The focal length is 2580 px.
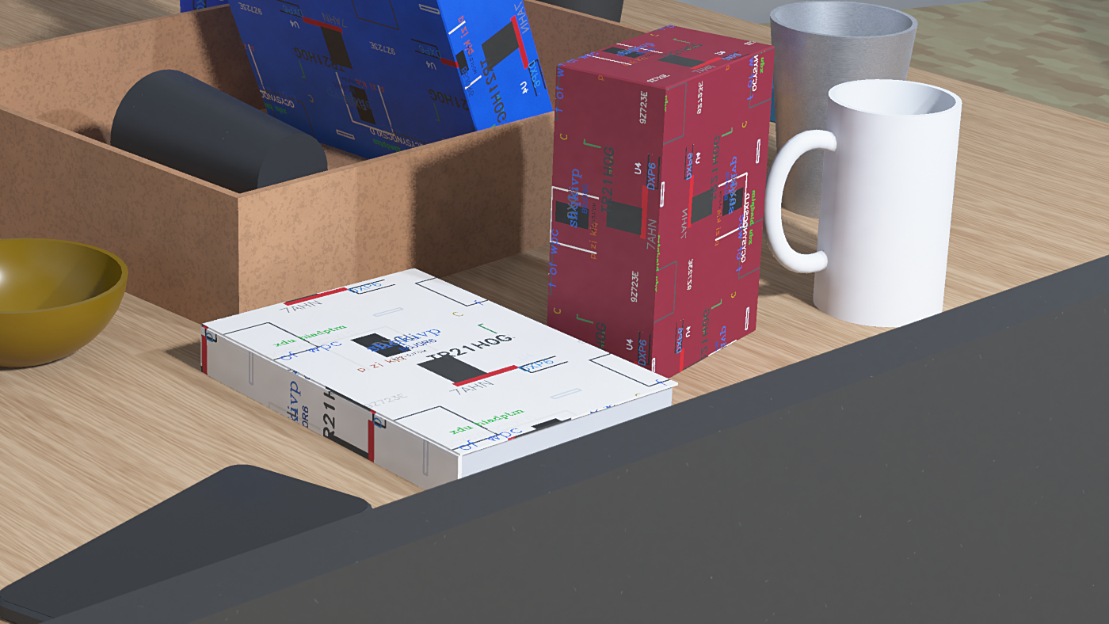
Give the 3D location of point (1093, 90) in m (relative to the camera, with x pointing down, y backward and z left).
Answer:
(-0.378, -4.407, -0.921)

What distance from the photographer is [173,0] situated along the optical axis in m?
1.919

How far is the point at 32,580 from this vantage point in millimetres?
1017

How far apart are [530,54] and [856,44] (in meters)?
0.186

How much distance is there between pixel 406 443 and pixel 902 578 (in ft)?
1.388

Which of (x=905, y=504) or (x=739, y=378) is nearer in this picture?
(x=905, y=504)

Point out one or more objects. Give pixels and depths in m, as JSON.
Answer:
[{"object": "cup", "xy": [211, 135], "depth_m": 1.411}, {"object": "box", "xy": [660, 195], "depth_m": 1.209}]

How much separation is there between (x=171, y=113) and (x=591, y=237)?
0.309 metres

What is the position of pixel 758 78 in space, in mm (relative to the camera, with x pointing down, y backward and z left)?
(-114, -1263, -100)

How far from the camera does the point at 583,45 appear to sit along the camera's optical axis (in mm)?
1623

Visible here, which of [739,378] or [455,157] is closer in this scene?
[739,378]

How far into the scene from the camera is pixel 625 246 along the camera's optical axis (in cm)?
122.9

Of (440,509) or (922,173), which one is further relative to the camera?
(922,173)

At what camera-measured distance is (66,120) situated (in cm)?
154.1

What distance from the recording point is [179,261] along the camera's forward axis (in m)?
1.304

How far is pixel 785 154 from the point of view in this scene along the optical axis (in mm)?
1312

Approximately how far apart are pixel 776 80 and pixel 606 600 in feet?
2.836

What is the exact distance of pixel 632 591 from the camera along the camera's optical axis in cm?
66.0
